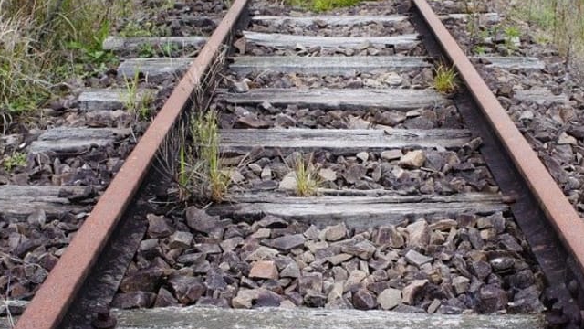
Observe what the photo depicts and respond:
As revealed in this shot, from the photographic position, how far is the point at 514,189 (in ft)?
10.5

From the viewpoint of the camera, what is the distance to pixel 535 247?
2760mm

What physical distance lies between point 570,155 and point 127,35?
3.25 meters

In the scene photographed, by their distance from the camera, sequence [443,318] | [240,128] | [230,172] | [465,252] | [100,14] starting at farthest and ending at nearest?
[100,14], [240,128], [230,172], [465,252], [443,318]

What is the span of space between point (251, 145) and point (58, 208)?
95 cm

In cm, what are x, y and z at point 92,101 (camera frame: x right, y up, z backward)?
(-99, 31, -440)

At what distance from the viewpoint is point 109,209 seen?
2.80 meters

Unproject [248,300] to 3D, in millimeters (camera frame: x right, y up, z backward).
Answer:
(-128, -404, -2617)

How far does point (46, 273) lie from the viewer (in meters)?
2.71

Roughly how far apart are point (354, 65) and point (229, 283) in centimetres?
264

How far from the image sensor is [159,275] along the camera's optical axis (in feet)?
8.93

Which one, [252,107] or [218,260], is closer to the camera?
[218,260]

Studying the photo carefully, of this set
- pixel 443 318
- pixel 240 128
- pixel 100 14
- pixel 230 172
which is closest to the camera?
pixel 443 318

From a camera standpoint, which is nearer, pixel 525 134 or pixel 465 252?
pixel 465 252

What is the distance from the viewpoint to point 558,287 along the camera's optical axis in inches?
98.4

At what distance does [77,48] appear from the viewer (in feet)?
17.8

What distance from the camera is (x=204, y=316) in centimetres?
247

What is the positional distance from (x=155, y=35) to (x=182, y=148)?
2517mm

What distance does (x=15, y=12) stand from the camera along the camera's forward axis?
5.19 m

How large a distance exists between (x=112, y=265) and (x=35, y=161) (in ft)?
3.80

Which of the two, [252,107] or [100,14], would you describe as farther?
[100,14]

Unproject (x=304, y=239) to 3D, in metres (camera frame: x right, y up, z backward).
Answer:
(0.04, -0.26, -2.98)

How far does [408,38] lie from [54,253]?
3489mm
